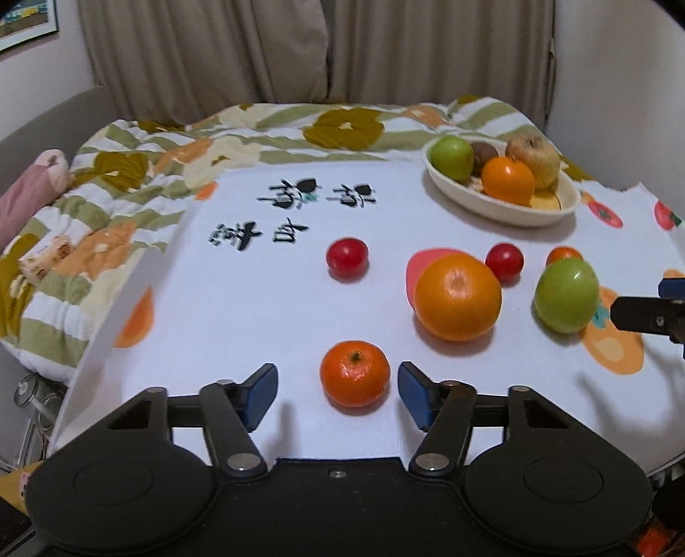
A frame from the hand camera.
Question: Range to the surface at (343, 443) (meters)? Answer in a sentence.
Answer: The distance between the lens and the surface at (343, 443) is 0.164 m.

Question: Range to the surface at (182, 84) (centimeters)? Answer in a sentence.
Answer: Along the camera's viewing axis, the surface at (182, 84) is 111.8 cm out.

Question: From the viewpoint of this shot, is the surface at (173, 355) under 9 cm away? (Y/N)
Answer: N

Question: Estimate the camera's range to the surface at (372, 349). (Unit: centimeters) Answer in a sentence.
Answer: The surface at (372, 349) has a depth from the camera of 17.4 cm.

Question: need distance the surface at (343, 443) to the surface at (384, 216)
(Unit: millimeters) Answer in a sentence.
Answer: In the real scene, the surface at (343, 443) and the surface at (384, 216) are separated by 218 mm, point to point.

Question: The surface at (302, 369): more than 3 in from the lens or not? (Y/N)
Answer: Y

